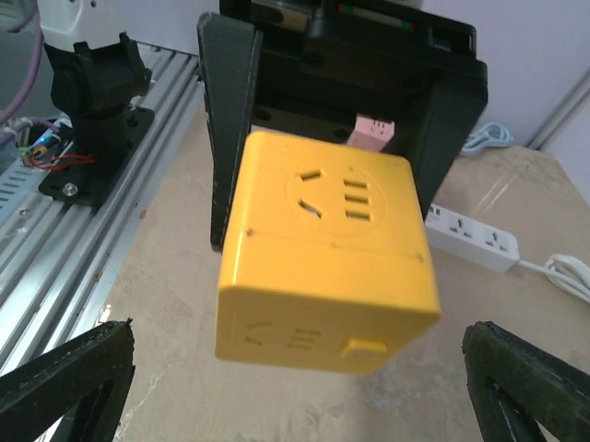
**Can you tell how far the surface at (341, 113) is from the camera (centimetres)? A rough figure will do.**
Around 17 cm

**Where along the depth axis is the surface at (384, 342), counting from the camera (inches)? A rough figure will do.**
Around 4 in

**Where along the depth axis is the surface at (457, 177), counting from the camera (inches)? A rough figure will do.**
Around 24 in

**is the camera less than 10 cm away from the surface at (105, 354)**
Yes

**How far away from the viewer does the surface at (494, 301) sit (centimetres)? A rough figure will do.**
Around 44 cm

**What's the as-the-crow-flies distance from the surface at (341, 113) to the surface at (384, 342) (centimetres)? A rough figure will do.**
Around 11 cm

